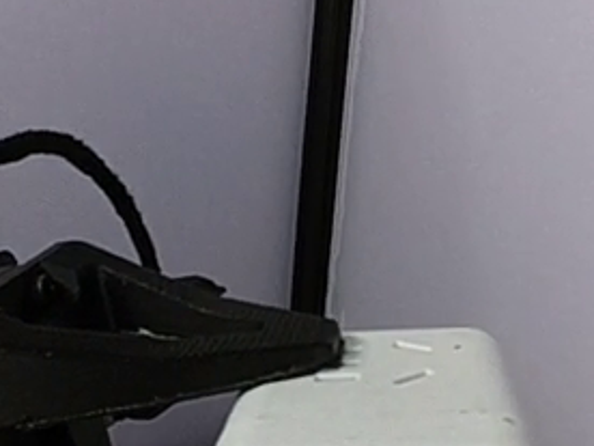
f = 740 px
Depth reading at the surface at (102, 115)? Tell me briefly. Approximately 663 millimetres.
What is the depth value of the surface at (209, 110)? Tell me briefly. Close to 733 millimetres.
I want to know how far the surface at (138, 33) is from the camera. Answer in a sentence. The depth is 664 millimetres.
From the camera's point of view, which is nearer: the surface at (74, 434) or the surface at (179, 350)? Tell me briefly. The surface at (179, 350), I think.
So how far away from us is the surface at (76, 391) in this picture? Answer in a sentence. The camera is 129 millimetres from the surface at (76, 391).
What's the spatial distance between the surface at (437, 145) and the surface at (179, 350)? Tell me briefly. Best guess: 588 millimetres.
